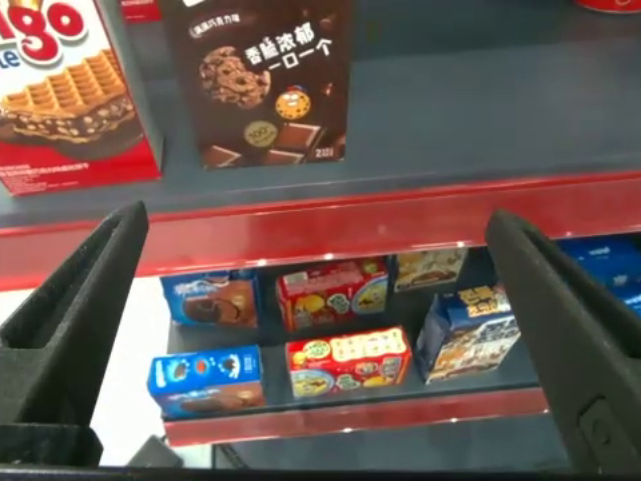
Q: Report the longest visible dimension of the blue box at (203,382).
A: About 12.3 centimeters
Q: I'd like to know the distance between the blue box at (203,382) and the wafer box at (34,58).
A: About 36.5 centimeters
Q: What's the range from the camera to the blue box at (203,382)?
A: About 47.3 centimeters
